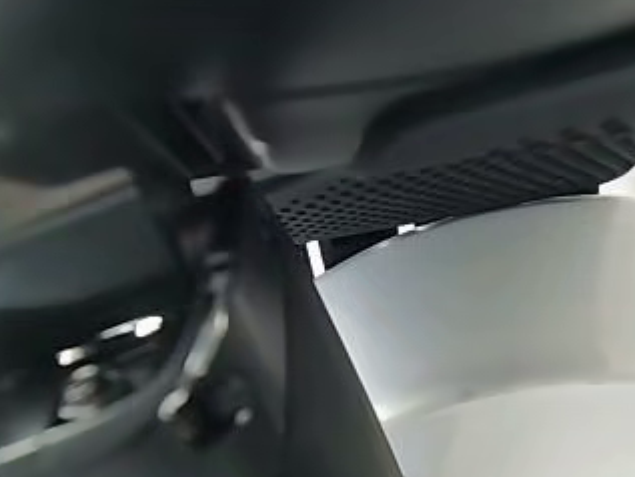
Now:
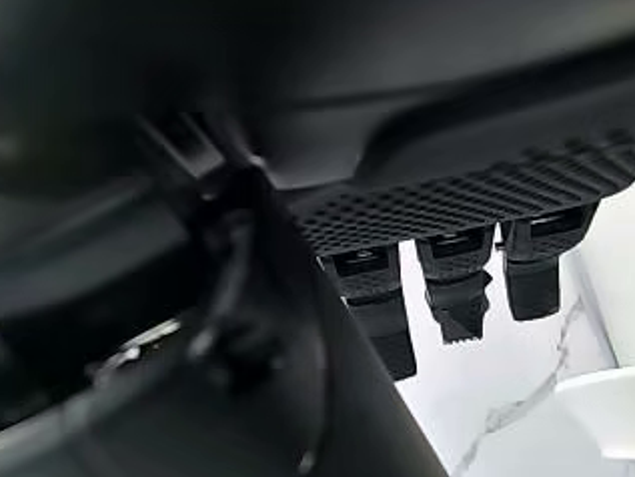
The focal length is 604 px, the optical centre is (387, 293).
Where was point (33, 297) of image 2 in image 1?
moved
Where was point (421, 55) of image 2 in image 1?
moved
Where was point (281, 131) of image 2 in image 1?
on the gripper
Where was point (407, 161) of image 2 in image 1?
on the gripper
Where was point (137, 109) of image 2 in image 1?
on the gripper
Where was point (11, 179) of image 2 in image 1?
on the gripper
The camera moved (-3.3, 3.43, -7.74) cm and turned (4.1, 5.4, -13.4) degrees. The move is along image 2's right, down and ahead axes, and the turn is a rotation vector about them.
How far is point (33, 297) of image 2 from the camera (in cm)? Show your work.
Same point in image 1: it moved, so can't triangulate
Depth by eye: about 5.9 cm
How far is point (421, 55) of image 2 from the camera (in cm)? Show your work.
Same point in image 1: it moved, so can't triangulate
Depth by eye: about 5.7 cm
